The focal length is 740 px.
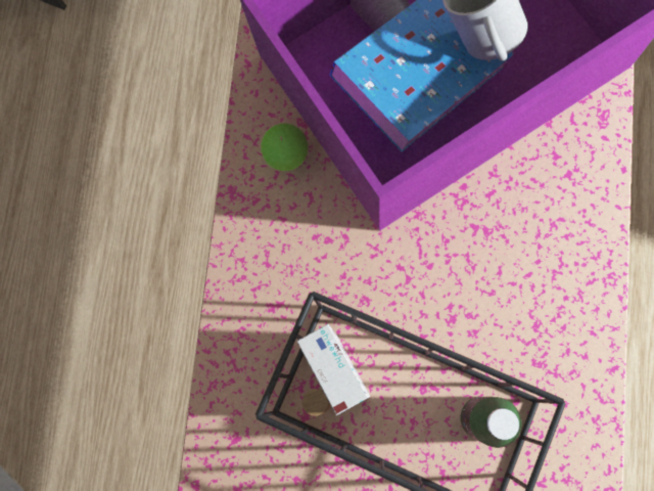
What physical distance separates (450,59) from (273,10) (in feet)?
0.75

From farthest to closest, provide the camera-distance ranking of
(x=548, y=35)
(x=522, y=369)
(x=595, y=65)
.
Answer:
(x=548, y=35) > (x=522, y=369) > (x=595, y=65)

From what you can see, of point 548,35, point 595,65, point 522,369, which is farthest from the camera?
point 548,35

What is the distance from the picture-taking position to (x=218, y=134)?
187.8 centimetres

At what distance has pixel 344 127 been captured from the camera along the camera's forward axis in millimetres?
998

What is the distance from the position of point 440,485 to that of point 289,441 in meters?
0.19

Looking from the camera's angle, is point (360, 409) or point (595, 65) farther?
point (360, 409)

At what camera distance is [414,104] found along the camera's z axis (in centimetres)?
88.6

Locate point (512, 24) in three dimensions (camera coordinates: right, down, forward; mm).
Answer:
(214, -255, 856)

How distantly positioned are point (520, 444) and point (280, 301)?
34.5 cm

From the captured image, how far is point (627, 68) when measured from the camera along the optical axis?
0.98 m

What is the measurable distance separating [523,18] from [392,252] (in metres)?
0.32

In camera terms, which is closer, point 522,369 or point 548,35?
point 522,369

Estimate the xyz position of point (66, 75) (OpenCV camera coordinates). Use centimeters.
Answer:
(-67.8, -44.4, 193.8)

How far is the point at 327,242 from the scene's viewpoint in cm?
97.3

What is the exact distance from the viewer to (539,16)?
3.309 ft

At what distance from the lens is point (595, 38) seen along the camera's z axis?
1.00 m

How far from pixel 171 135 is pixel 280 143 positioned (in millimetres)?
1012

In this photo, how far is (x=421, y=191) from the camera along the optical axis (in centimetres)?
90.4

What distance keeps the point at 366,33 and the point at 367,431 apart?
0.53 meters

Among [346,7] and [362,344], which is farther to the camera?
[346,7]

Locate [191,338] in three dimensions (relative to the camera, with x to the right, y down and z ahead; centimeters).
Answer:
(-32.5, 22.2, 178.3)

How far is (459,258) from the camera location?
957 millimetres
